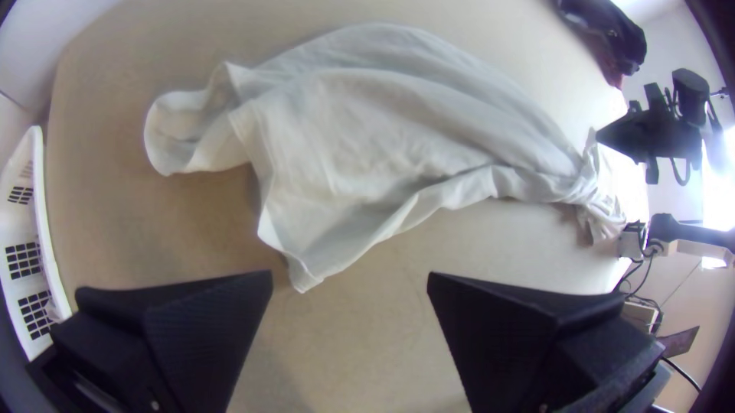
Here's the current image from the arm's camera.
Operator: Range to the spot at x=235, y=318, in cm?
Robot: 7.5 cm, roughly.
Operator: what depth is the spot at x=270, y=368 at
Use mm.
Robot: About 220 mm.
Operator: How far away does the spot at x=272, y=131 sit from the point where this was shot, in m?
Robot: Around 0.182 m.
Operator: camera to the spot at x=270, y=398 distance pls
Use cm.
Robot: The depth is 21.9 cm.
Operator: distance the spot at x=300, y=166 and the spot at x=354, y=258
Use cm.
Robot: Roughly 8.6 cm.
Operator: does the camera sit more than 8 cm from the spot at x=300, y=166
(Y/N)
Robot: Y
